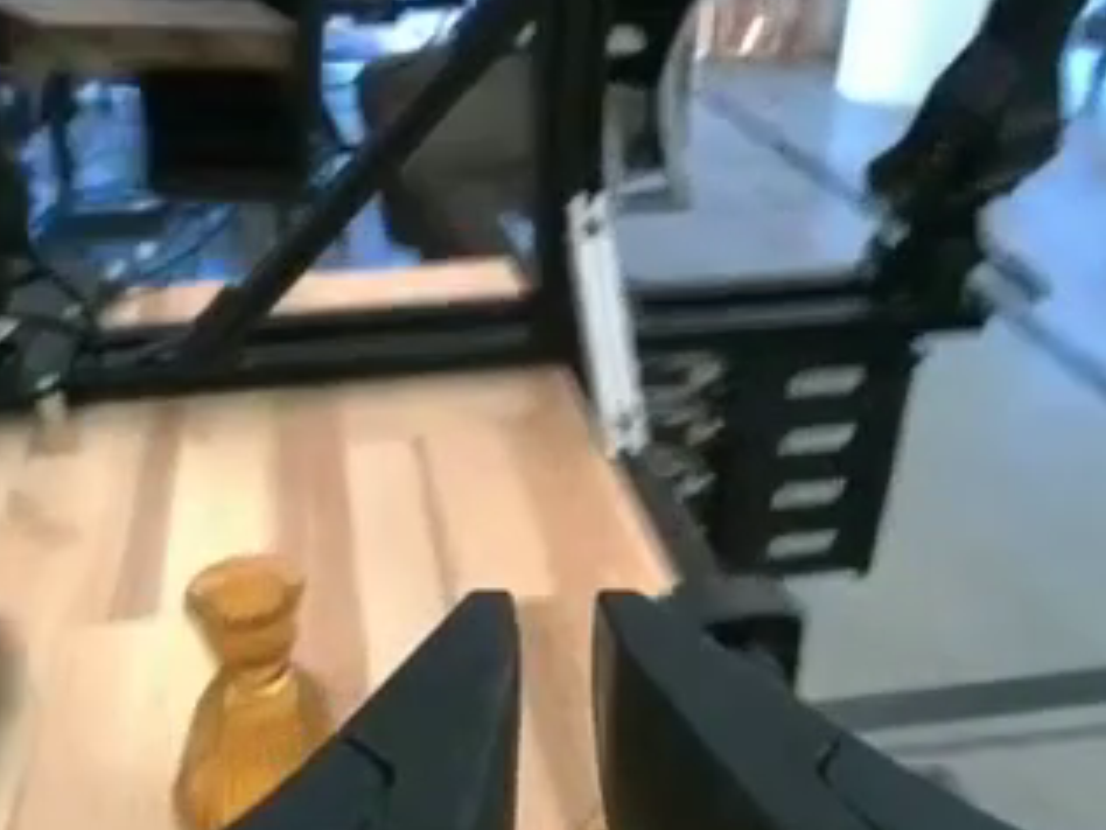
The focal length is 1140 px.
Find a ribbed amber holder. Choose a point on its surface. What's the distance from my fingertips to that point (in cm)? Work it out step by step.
Where the fingertips would meet: at (560, 651), depth ≈ 11.0 cm
Ribbed amber holder: at (257, 737), depth ≈ 42.0 cm
Ahead = object depth - fingertip depth = 42.0 - 11.0 = 31.0 cm
Right of the fingertips ≈ -8.3 cm
Down from the fingertips ≈ 8.6 cm
Distance = √(ahead² + right² + down²) = √(31.0² + (-8.3)² + 8.6²) = 33.2 cm
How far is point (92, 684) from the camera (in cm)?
51.0
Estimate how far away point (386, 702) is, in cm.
8.0
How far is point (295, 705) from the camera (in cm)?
42.4
